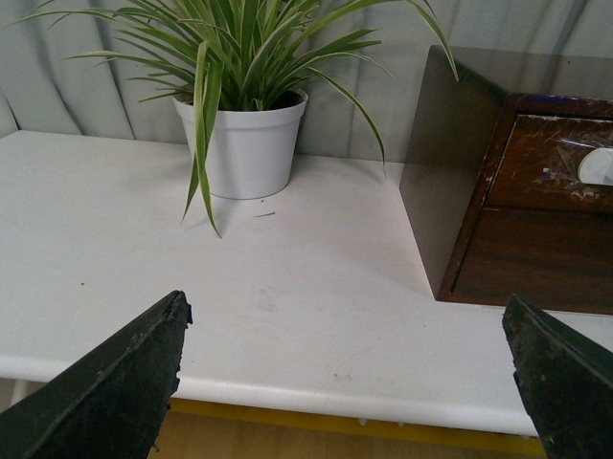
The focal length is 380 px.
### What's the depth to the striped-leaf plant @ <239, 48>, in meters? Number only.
0.44

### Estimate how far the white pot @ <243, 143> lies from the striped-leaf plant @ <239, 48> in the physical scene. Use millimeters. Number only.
111

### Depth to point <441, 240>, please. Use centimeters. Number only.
39

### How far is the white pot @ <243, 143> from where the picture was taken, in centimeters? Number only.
48

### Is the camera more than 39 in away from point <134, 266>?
No.

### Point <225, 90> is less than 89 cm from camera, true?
Yes.

